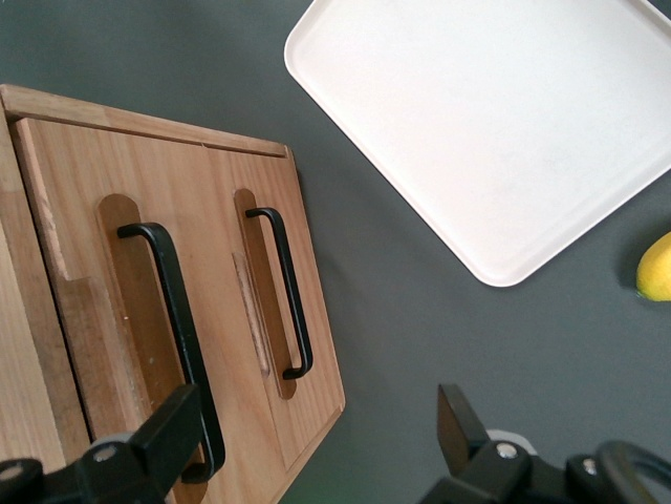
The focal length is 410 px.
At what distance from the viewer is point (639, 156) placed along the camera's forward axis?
0.37 m

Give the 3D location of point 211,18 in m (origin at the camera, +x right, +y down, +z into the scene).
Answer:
(-0.167, -0.302, 0.517)

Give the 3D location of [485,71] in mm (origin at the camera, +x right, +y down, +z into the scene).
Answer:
(148, -183, 408)

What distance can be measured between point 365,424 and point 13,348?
1.348ft

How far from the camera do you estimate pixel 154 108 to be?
0.57m

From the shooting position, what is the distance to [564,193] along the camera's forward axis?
1.304ft

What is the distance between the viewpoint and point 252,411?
1.118 ft

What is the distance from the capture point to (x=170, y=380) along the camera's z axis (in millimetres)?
265

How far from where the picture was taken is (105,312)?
0.774 ft

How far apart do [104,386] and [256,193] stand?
0.756 ft

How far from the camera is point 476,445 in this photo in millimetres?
102

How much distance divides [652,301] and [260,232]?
38.5 cm

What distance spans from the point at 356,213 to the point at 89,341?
318 mm

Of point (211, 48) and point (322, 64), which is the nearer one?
point (322, 64)

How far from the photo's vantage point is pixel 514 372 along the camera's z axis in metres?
0.44

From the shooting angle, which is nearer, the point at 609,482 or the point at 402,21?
the point at 609,482

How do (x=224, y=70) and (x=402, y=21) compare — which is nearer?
(x=402, y=21)

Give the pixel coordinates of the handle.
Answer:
(179, 336)
